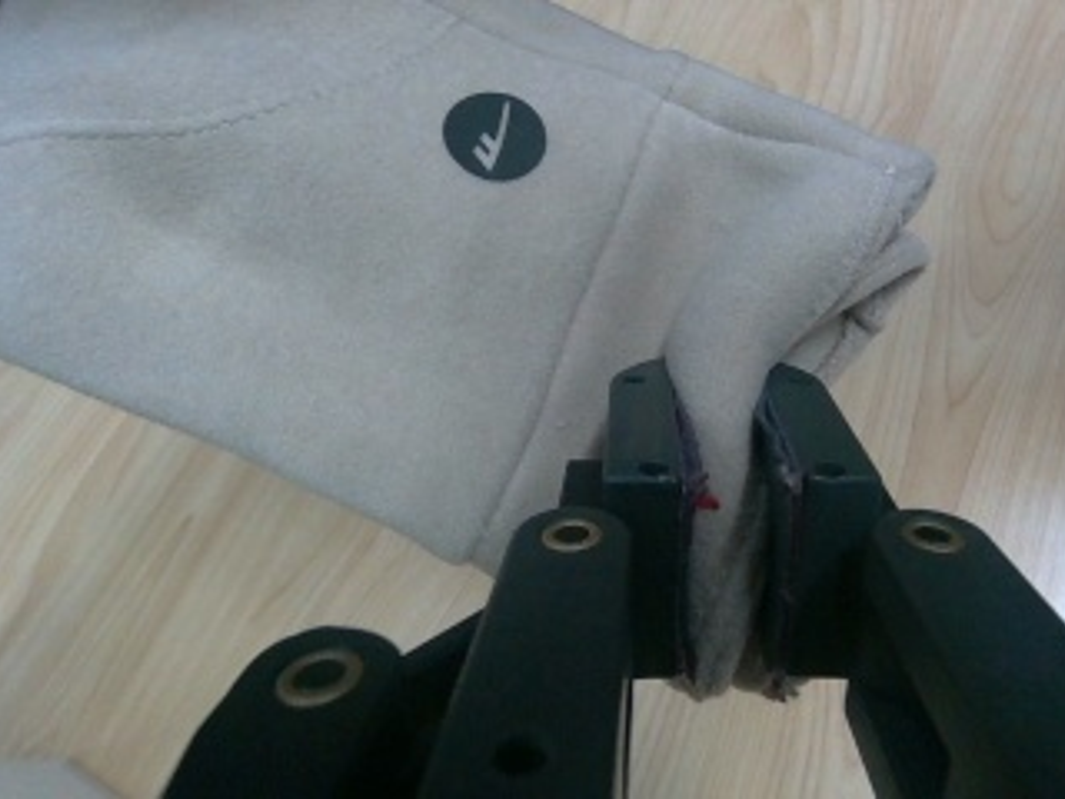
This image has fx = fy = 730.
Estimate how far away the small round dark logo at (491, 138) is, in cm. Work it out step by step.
Physical size ≈ 2.0 cm
Edges: (444, 138), (544, 138)
Apparent size = 544 - 444 = 100 px
Distance = focal length × physical size / apparent size = 730 × 2.0 / 100 = 14.6 cm
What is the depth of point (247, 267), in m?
0.129
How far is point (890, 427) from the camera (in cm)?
26.6
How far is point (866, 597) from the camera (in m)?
0.076
